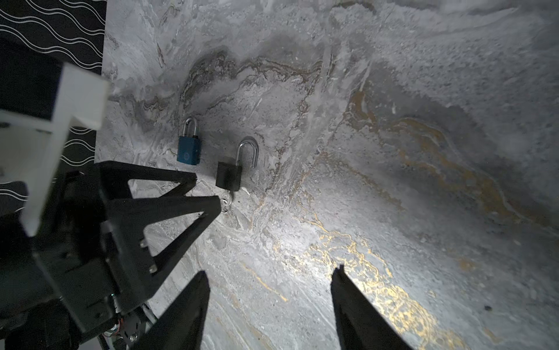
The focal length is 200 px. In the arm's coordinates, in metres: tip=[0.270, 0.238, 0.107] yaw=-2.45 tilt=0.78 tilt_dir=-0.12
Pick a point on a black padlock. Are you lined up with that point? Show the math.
Black padlock: pixel (228, 176)
Spot straight below the gripper: (328, 236)
Error right in the picture ~ -0.111 m
Error up in the picture ~ 0.052 m
Picture right, in the arm's axes = (cos(yaw), sin(yaw)) = (cos(-2.45), sin(-2.45)) = (-0.770, -0.638)
Picture up, in the arm's axes = (-sin(yaw), cos(yaw)) = (0.638, -0.770)
Move = error right * picture right + error up * picture up = -0.111 * (-0.770, -0.638) + 0.052 * (0.638, -0.770) = (0.119, 0.031) m
Target = tip + move = (0.270, 0.238) + (0.119, 0.031) = (0.389, 0.269) m
Distance to move = sqrt(0.119**2 + 0.031**2) = 0.123 m
Lined up (within 0.02 m)? 0.123 >= 0.02, so no
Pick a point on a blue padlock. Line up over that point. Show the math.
Blue padlock: pixel (189, 143)
Spot straight below the gripper: (328, 236)
Error right in the picture ~ -0.181 m
Error up in the picture ~ 0.095 m
Picture right, in the arm's axes = (cos(yaw), sin(yaw)) = (cos(-2.45), sin(-2.45)) = (-0.770, -0.638)
Picture up, in the arm's axes = (-sin(yaw), cos(yaw)) = (0.638, -0.770)
Move = error right * picture right + error up * picture up = -0.181 * (-0.770, -0.638) + 0.095 * (0.638, -0.770) = (0.200, 0.042) m
Target = tip + move = (0.270, 0.238) + (0.200, 0.042) = (0.470, 0.280) m
Distance to move = sqrt(0.200**2 + 0.042**2) = 0.204 m
Lined up already (within 0.02 m)? 0.204 >= 0.02, so no
